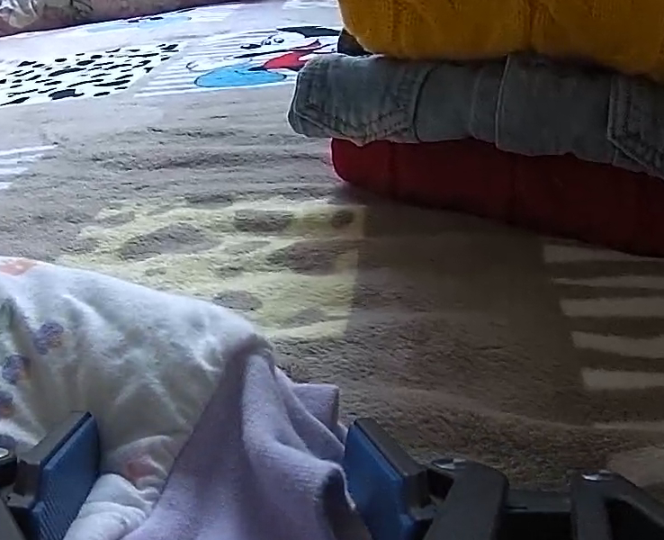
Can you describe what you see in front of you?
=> A stack of folded yellow, grey denim and red items sits on a patterned brown fleecy blanket, with white printed fabric and a lilac cloth near my gripper's jaws.
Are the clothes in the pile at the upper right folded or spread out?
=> They are folded and stacked in a neat pile.
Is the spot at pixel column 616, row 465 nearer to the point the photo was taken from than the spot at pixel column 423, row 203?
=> yes
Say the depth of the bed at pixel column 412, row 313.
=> about 0.244 m
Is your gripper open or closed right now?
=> My gripper is open, with its two blue-padded jaws apart.
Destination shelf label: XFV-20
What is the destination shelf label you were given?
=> XFV-20
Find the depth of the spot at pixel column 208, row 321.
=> about 0.150 m
